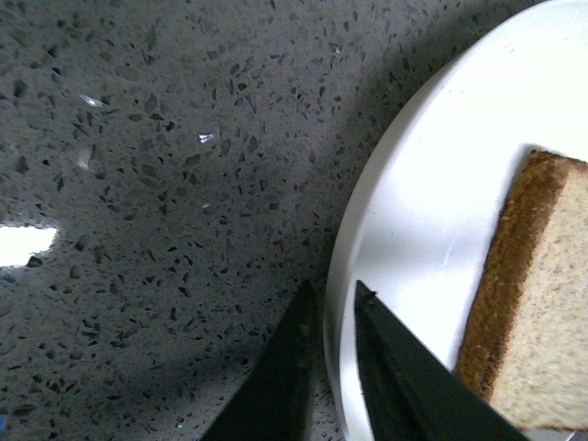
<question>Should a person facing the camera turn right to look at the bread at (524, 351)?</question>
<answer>no</answer>
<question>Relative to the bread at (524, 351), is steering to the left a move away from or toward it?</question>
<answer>away from</answer>
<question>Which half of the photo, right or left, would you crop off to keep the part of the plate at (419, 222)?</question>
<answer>left</answer>
